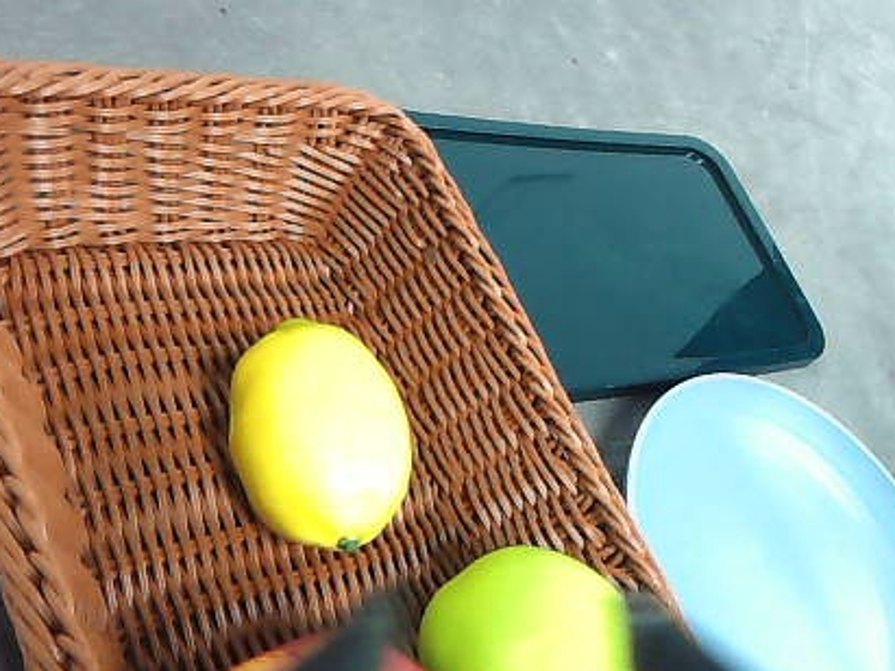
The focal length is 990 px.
Question: Gripper's leading side when heading for the yellow lemon, camera view: right or left?
A. left B. right
Answer: A. left

Question: Would a leftward sideways sweep of the gripper, in the camera's view, be the direction that could clip the yellow lemon?
A. yes B. no
Answer: A. yes

